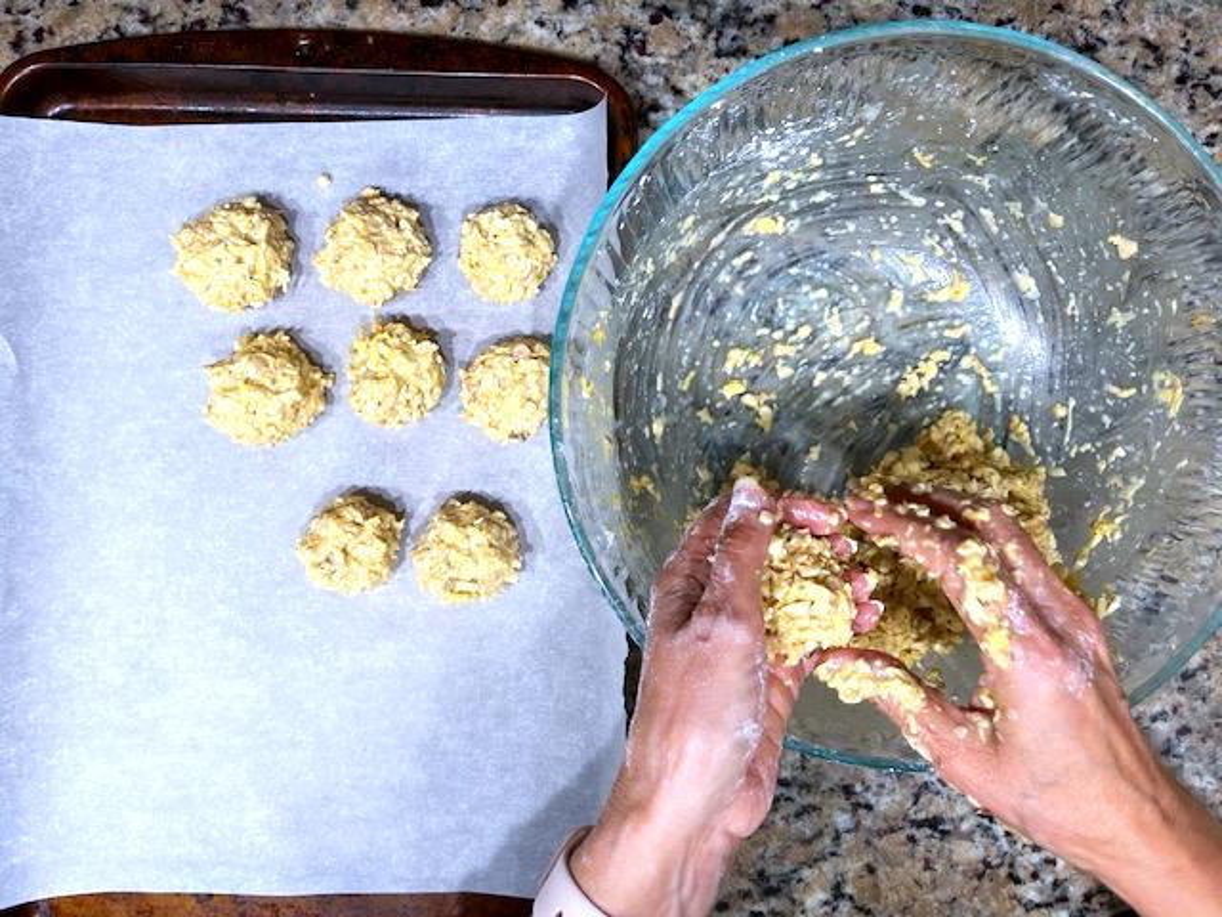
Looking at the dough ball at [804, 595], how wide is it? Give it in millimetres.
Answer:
around 54 millimetres
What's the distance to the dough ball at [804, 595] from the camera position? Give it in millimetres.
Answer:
around 757 millimetres
